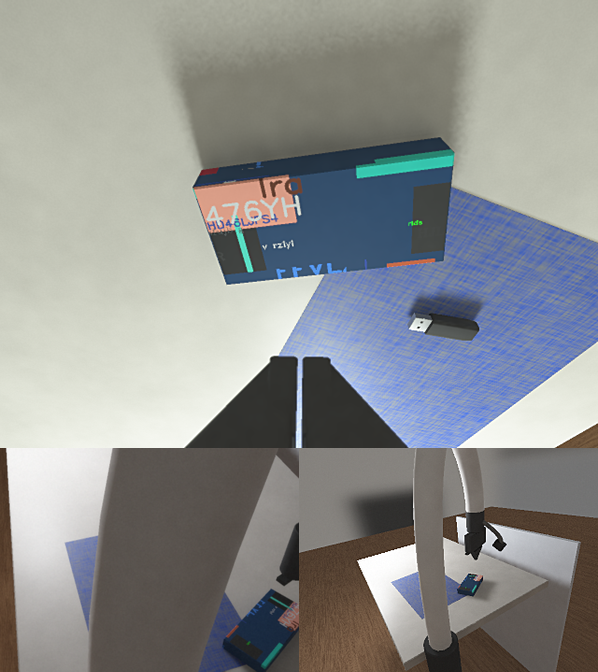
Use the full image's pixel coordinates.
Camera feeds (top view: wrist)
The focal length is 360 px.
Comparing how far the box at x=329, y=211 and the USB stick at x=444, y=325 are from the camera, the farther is the USB stick.
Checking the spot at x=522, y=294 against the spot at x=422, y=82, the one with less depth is the spot at x=422, y=82.
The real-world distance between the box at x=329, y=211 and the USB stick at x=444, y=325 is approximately 13 cm.
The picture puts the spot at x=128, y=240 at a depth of 21 cm.
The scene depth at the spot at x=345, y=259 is 19 cm.
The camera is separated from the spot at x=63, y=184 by 19 cm.
